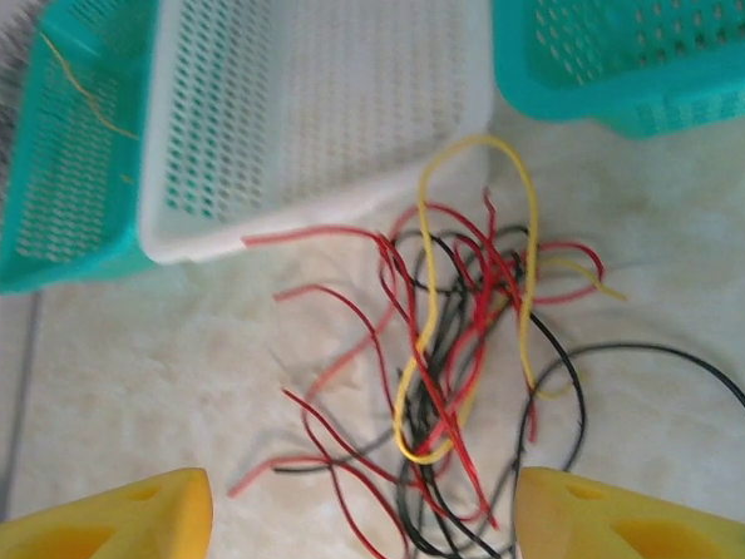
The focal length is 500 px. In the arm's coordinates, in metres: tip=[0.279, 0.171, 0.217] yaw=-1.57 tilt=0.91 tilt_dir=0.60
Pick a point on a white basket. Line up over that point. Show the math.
White basket: at (300, 112)
Where the gripper would land: (591, 455)
Offset right in the image: about -0.200 m
Offset up in the image: about 0.282 m
Image right, in the arm's axes = (cos(yaw), sin(yaw)) = (cos(-1.57), sin(-1.57)) = (0.001, -1.000)
Image up, in the arm's axes = (-sin(yaw), cos(yaw)) = (1.000, 0.001)
Move = offset right * image right + offset up * image up = -0.200 * (0.001, -1.000) + 0.282 * (1.000, 0.001) = (0.282, 0.200) m
New position = tip + move = (0.279, 0.171) + (0.282, 0.200) = (0.561, 0.371) m
Distance to move = sqrt(0.282^2 + 0.200^2) = 0.346 m
Lined up before the move (within 0.02 m)? 0.346 >= 0.02, so no
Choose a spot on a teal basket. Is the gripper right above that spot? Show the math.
Teal basket: at (587, 43)
Where the gripper would land: (591, 455)
Offset right in the image: about 0.030 m
Offset up in the image: about 0.215 m
Image right, in the arm's axes = (cos(yaw), sin(yaw)) = (cos(-1.57), sin(-1.57)) = (0.001, -1.000)
Image up, in the arm's axes = (-sin(yaw), cos(yaw)) = (1.000, 0.001)
Move = offset right * image right + offset up * image up = 0.030 * (0.001, -1.000) + 0.215 * (1.000, 0.001) = (0.215, -0.030) m
New position = tip + move = (0.279, 0.171) + (0.215, -0.030) = (0.494, 0.141) m
Distance to move = sqrt(0.215^2 + (-0.030)^2) = 0.217 m
Lined up (within 0.02 m)? 0.217 >= 0.02, so no
